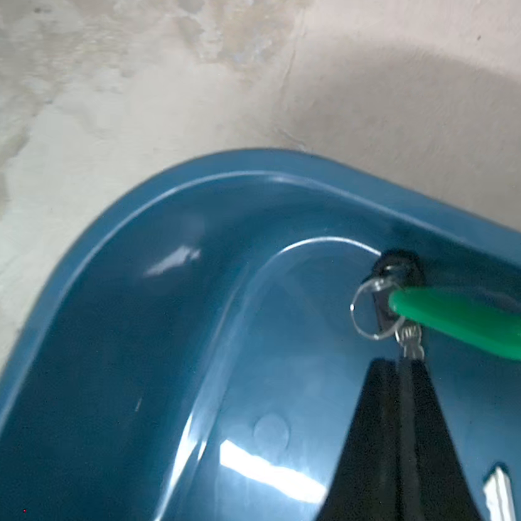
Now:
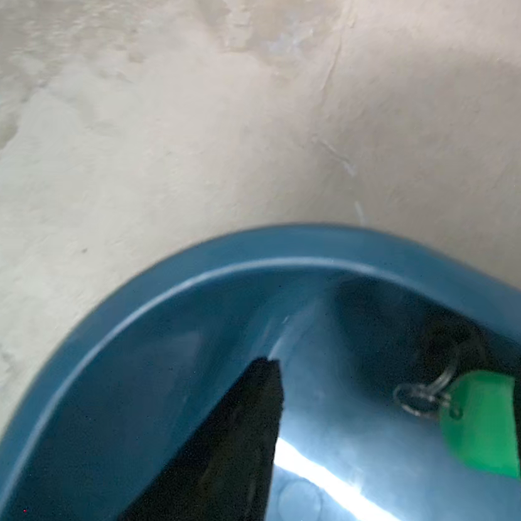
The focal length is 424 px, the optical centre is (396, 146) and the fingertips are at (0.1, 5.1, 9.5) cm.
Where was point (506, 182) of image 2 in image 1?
[433, 151]
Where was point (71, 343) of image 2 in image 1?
[69, 256]
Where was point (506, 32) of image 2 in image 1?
[428, 31]
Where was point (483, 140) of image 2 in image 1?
[413, 119]
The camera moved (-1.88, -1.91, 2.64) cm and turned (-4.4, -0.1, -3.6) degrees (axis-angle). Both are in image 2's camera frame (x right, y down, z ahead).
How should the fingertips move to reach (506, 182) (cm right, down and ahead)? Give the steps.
In image 1: (433, 151)
Lens distortion: small
Corrected for the turn = (433, 151) rotated by (4.4, 0.1, 3.6) degrees = (434, 121)
Parallax in x = 434 − 506 = -72 px
Pixels from centre = 434 − 396 = 38 px
Depth = (focal length × move right − pixels from centre × move ahead) ÷ parallax = (424 × (-1.88) − 38 × 2.64) ÷ (-72) = (-797.12 − 100.32) ÷ (-72) = -897.44 ÷ (-72) = 12.5 cm
Right of the camera = (x − centre x) × depth ÷ focal length = (506 − 396) × 12.5 ÷ 424 = 3.2 cm
Down from the camera = (y − centre y) × depth ÷ focal length = (182 − 146) × 12.5 ÷ 424 = 1.1 cm
Offset = (right, down, depth) − fingertips = (3.2, 1.1, 12.5) − (0.1, 5.1, 9.5) = (3.1, -4.0, 3.0) cm
Between the fingers? no
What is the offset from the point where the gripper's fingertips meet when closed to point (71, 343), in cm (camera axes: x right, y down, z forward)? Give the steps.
In image 1: (69, 256)
Lens distortion: small
Corrected for the turn = (69, 256) rotated by (4.4, 0.1, 3.6) degrees = (70, 202)
Parallax in y = 202 − 343 = -141 px
Pixels from centre = 202 − 146 = 56 px
Depth = (focal length × move down − pixels from centre × move ahead) ÷ parallax = (424 × (-1.91) − 56 × 2.64) ÷ (-141) = (-809.84 − 147.84) ÷ (-141) = -957.68 ÷ (-141) = 6.8 cm
Right of the camera ≈ -5.2 cm
Down from the camera ≈ 2.9 cm
Offset = (right, down, depth) − fingertips = (-5.2, 2.9, 6.8) − (0.1, 5.1, 9.5) = (-5.3, -2.2, -2.7) cm
Between the fingers? no
